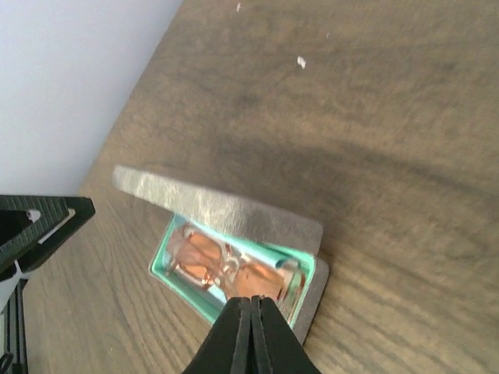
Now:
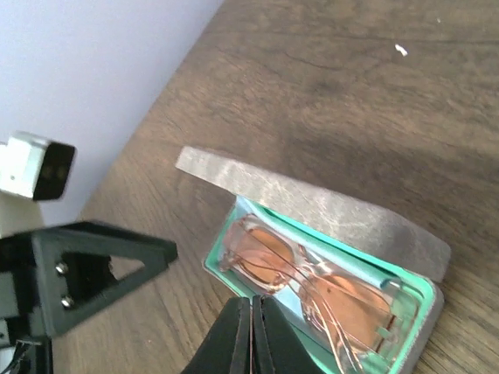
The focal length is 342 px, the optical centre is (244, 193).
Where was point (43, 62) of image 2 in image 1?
out of view
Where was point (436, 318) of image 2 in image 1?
[322, 286]
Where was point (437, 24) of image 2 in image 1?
[326, 38]
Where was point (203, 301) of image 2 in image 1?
[154, 304]
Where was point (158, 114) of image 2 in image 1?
[115, 139]
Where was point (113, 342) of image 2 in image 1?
[81, 357]
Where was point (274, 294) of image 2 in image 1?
[207, 288]
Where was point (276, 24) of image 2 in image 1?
[209, 47]
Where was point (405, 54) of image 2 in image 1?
[304, 66]
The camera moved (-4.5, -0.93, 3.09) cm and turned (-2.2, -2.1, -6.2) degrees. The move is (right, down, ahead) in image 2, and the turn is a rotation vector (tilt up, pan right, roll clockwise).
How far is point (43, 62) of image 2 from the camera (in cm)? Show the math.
Same point in image 1: out of view, so can't triangulate
Estimated depth ~ 51.1 cm
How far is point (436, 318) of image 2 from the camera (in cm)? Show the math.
Same point in image 1: (322, 286)
Lens distortion: small
Without the rotation = (322, 286) rotated by (2.2, 2.1, 6.2) degrees = (325, 281)
Parallax in x = 325 - 436 = -111 px
Pixels from centre = 325 - 244 = 81 px
Depth = (focal length * move right - pixels from centre * move ahead) / parallax = (342 * (-4.5) - 81 * 3.09) / (-111) = (-1539 - 250.29) / (-111) = -1789.29 / (-111) = 16.1 cm
